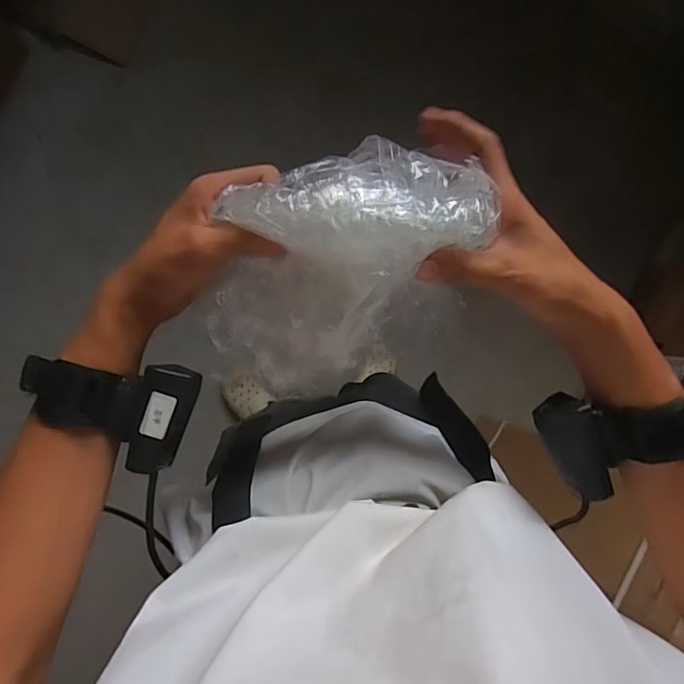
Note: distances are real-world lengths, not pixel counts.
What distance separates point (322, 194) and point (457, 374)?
1262 millimetres

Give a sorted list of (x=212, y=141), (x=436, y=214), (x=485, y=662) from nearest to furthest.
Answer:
(x=485, y=662) < (x=436, y=214) < (x=212, y=141)

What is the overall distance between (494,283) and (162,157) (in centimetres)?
152.7

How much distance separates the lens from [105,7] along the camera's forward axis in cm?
134.4

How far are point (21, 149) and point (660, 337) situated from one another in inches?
74.67

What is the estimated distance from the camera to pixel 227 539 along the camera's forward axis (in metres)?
0.325

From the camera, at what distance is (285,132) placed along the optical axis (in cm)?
169.7

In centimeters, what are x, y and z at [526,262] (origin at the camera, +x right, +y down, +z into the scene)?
(10.9, -4.7, 28.8)

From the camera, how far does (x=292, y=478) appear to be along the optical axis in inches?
14.50

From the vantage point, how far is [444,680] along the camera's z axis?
0.205 metres

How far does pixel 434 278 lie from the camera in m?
0.291

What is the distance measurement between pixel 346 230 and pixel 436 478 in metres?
0.203

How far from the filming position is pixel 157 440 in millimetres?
316

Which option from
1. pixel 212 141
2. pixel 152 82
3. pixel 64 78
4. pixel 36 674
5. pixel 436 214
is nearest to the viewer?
pixel 436 214

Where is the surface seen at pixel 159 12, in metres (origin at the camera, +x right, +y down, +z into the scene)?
(-0.534, -0.962, 1.428)

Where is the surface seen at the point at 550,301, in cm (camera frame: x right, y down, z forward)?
(12.4, -2.4, 29.2)

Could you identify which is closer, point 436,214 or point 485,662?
point 485,662

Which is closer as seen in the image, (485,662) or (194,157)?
(485,662)

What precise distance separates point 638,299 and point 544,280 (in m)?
1.565

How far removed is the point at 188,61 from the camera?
4.765 ft

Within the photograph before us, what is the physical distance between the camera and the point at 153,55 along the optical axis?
1489 mm

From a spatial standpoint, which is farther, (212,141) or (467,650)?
(212,141)

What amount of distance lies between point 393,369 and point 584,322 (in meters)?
1.099
